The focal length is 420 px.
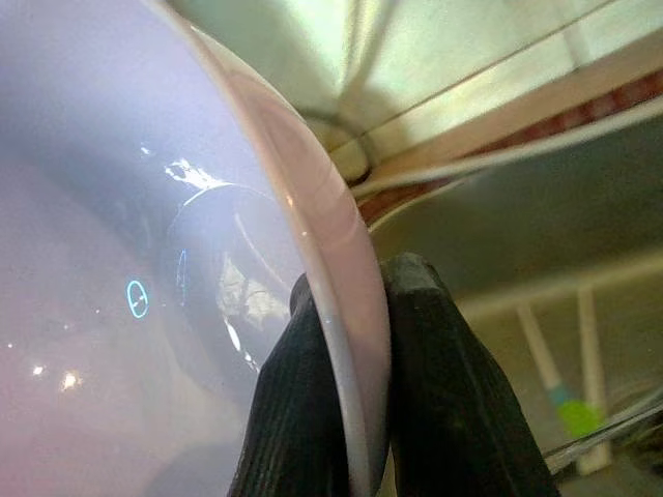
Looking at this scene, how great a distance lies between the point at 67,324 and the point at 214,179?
7.6 cm

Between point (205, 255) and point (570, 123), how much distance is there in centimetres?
28.6

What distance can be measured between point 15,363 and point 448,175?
0.989 feet

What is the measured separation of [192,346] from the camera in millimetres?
135

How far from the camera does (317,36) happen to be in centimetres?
37.8

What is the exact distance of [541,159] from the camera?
30.4cm

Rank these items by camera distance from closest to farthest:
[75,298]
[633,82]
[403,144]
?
[75,298], [633,82], [403,144]

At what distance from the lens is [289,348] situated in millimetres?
62

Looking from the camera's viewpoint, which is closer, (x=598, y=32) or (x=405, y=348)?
(x=405, y=348)

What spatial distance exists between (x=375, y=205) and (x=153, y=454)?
0.285 metres

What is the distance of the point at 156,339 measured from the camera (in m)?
0.139

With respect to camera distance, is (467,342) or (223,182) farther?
(223,182)

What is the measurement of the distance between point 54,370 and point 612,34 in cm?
42.0

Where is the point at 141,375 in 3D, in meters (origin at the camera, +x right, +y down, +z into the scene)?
(-0.064, 0.044, 0.140)

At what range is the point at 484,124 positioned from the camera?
366 mm

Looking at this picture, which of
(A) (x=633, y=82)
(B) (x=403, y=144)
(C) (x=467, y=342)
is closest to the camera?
(C) (x=467, y=342)

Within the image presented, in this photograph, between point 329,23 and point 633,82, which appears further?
point 329,23

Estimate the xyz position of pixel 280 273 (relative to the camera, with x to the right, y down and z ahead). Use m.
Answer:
(-0.014, 0.008, 0.113)

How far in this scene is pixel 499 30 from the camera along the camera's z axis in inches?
13.45

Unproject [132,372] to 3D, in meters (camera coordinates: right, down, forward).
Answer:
(-0.068, 0.044, 0.140)

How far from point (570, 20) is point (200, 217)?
34.8 cm

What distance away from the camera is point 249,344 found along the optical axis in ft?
0.405

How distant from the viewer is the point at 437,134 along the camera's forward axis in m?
0.406
